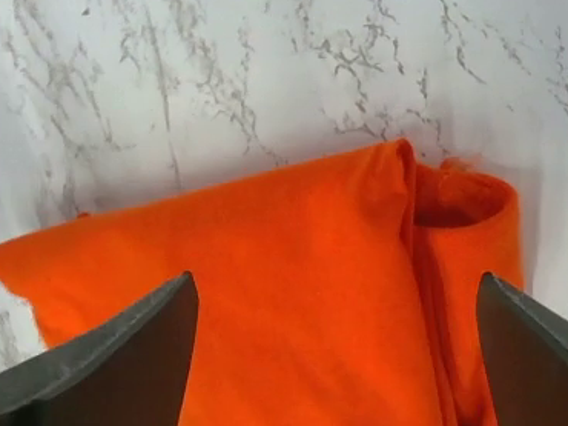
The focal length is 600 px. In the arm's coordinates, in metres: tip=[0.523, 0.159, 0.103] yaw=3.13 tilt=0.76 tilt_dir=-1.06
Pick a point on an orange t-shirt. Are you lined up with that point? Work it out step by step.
Orange t-shirt: at (284, 239)
Spot straight below the gripper: (402, 241)
Error right in the image ≈ -0.043 m
Error up in the image ≈ -0.003 m
Image right, in the arm's axes = (cos(yaw), sin(yaw)) = (cos(3.13), sin(3.13)) = (-1.000, 0.012)
Image up, in the arm's axes = (-sin(yaw), cos(yaw)) = (-0.012, -1.000)
Move = error right * image right + error up * image up = -0.043 * (-1.000, 0.012) + (-0.003) * (-0.012, -1.000) = (0.043, 0.002) m
Goal = tip + move = (0.523, 0.159) + (0.043, 0.002) = (0.566, 0.161) m
Distance to move = sqrt(0.043^2 + 0.002^2) = 0.043 m
Lined up (within 0.02 m)? 0.043 >= 0.02, so no
